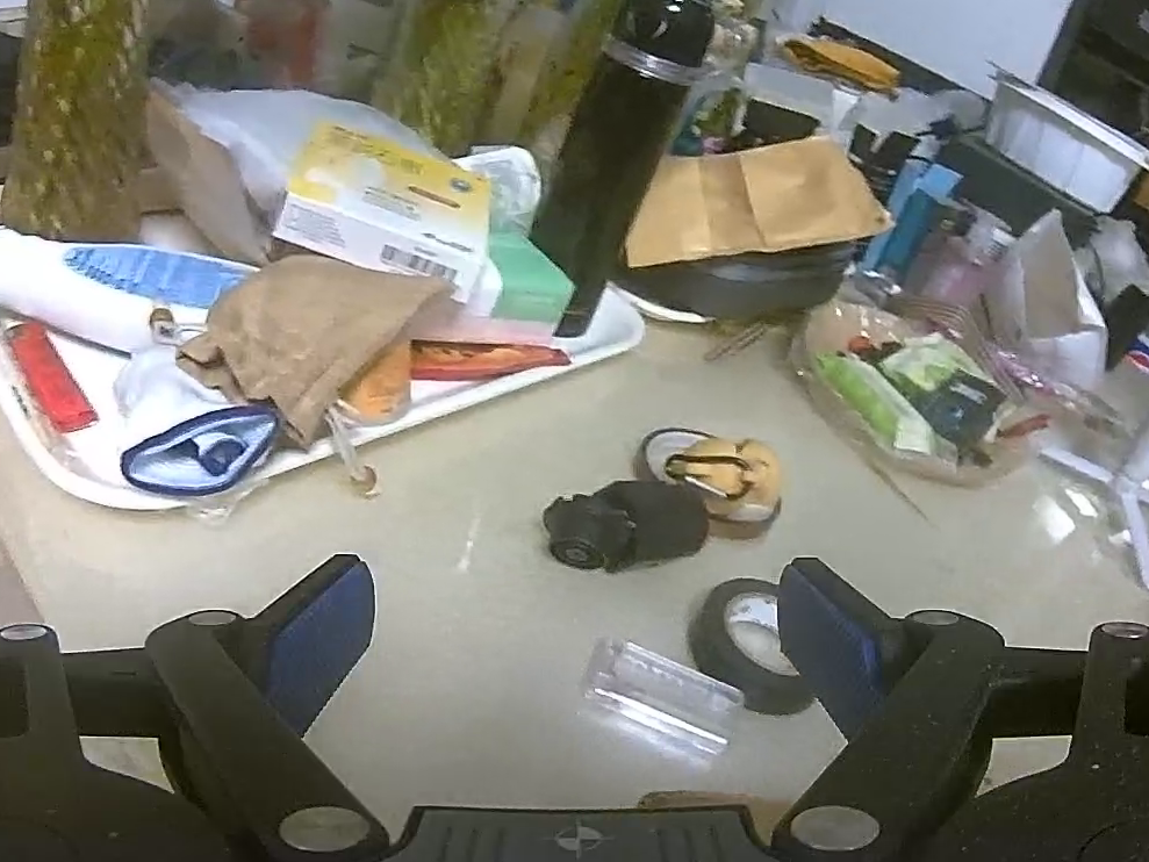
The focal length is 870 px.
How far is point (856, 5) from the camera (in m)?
1.52
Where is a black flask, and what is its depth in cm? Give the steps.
Pixel: (620, 159)
Edges: (565, 139), (652, 177)
Span in the image = sqrt((652 - 565)^2 + (177 - 139)^2) = 95 px
True span: about 6.1 cm
Depth = focal length * true span / span in the image = 870 * 6.1 / 95 = 55.9 cm
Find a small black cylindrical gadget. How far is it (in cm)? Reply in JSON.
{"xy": [626, 525], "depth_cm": 39.6}
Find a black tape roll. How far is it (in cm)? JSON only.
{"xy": [748, 641], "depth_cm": 40.4}
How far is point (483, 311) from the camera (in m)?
0.50
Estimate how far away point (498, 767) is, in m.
0.30
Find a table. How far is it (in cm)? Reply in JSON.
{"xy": [469, 508], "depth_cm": 42.3}
